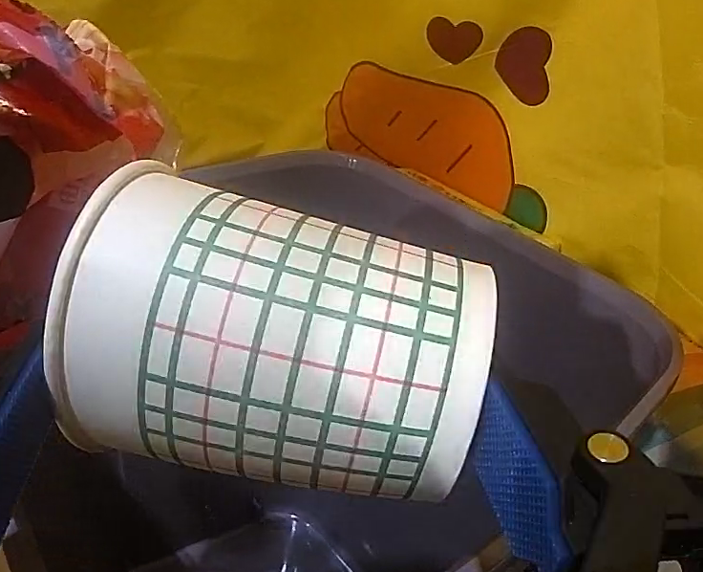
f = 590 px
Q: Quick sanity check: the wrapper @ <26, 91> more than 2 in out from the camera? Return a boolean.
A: True
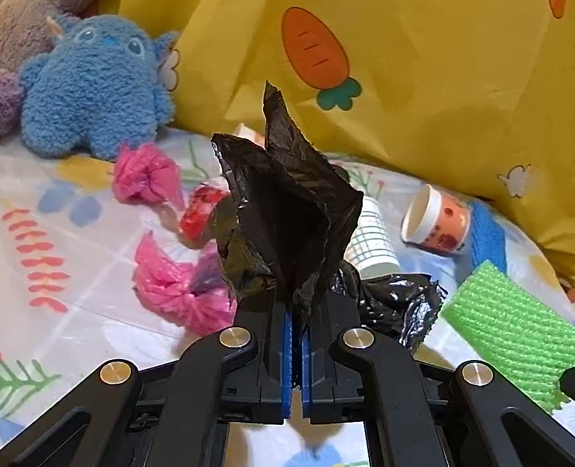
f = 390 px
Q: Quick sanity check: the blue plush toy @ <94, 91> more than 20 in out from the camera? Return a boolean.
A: False
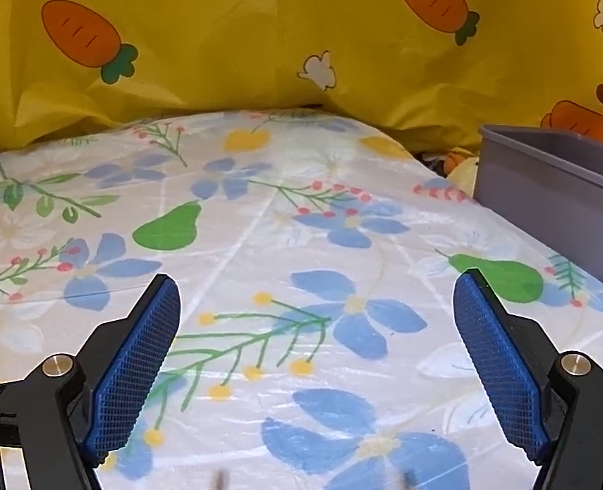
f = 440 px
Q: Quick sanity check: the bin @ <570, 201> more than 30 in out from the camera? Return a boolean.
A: False
